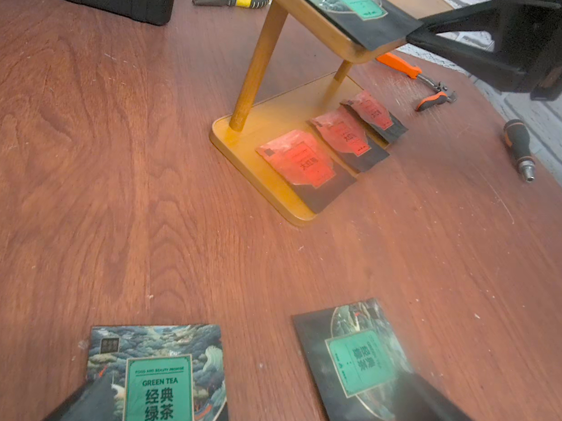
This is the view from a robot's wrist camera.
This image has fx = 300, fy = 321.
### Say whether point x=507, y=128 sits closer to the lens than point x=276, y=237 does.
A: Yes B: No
B: No

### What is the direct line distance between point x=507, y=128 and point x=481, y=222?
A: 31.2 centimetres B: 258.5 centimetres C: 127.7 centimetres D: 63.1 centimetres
A: 31.2 centimetres

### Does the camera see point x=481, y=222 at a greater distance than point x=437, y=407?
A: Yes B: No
A: Yes

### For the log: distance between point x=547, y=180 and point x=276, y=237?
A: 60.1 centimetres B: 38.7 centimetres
A: 60.1 centimetres

